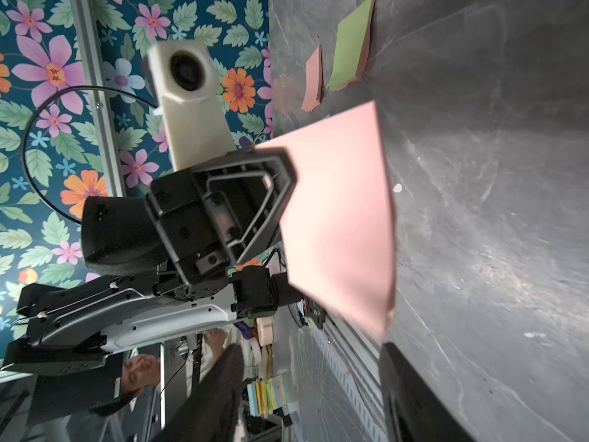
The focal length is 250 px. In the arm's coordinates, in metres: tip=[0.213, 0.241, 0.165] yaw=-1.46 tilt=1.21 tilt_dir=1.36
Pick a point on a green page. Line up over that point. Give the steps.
Green page: at (352, 30)
Spot straight below the gripper: (542, 289)
Error right in the picture ≈ -0.201 m
Error up in the picture ≈ 0.223 m
Picture right, in the arm's axes = (cos(yaw), sin(yaw)) = (cos(-1.46), sin(-1.46)) = (0.111, -0.994)
Picture up, in the arm's axes = (-sin(yaw), cos(yaw)) = (0.994, 0.111)
Move = error right × picture right + error up × picture up = -0.201 × (0.111, -0.994) + 0.223 × (0.994, 0.111) = (0.199, 0.225) m
New position = tip + move = (0.213, 0.241) + (0.199, 0.225) = (0.412, 0.466) m
Length of the move = √(0.199² + 0.225²) = 0.300 m
Already lined up (within 0.02 m)? 0.300 ≥ 0.02, so no
